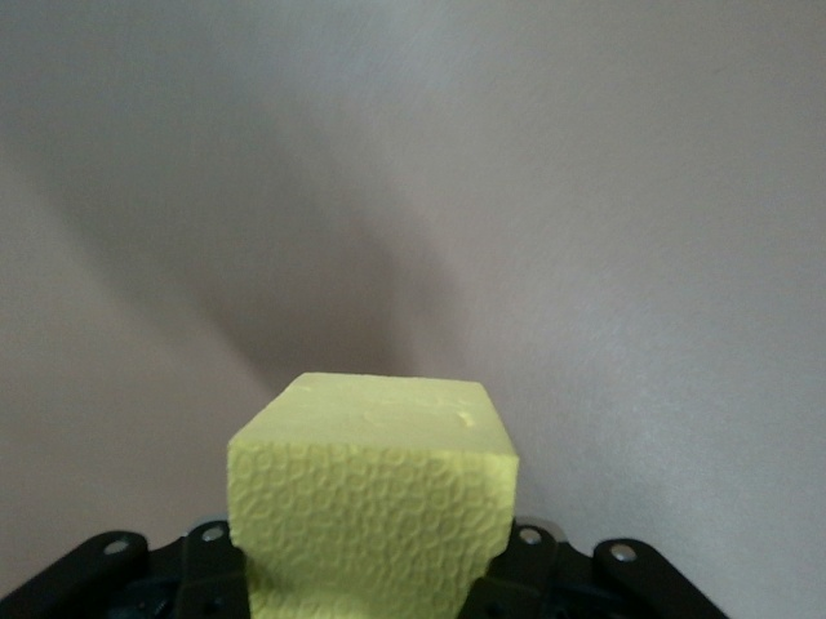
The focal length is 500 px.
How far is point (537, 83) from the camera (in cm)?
19.9
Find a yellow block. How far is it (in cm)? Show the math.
Position in the image: (374, 482)
Endpoints: (229, 495), (514, 495)
Apparent size = 514 - 229 = 285 px
True size ~ 6.0 cm
Depth = focal length * true size / apparent size = 500 * 6.0 / 285 = 10.5 cm
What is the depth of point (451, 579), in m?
0.106
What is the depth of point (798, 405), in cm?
21.8
